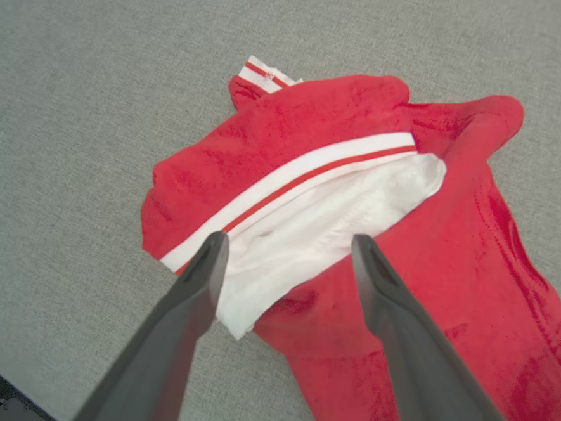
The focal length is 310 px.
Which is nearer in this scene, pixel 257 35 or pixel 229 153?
pixel 229 153

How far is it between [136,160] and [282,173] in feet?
0.430

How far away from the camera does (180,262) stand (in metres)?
0.164

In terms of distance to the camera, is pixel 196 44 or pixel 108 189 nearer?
pixel 108 189

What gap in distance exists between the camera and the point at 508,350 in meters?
0.172

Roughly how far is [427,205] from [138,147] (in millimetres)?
202

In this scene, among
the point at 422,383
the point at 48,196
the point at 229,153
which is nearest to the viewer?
the point at 422,383

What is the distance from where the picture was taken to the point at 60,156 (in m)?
0.242

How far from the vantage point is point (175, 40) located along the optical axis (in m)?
0.258

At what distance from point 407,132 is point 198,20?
0.199m

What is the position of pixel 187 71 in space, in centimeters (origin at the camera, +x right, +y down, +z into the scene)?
(-7.4, -11.0, 24.7)

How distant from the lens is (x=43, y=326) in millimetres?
219

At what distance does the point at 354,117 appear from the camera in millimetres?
179

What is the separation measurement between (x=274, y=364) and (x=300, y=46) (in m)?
0.231

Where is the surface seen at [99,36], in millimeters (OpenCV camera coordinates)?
(-160, -154, 270)

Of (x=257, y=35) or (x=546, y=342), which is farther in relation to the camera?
(x=257, y=35)

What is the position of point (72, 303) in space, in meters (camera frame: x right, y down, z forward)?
(-0.148, 0.066, 0.217)

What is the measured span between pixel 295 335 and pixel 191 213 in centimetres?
8.2

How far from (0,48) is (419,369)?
1.360ft

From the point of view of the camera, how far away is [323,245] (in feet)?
0.480

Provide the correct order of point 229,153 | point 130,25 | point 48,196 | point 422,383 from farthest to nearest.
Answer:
1. point 130,25
2. point 48,196
3. point 229,153
4. point 422,383

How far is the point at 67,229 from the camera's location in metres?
0.228

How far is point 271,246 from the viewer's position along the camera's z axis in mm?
151
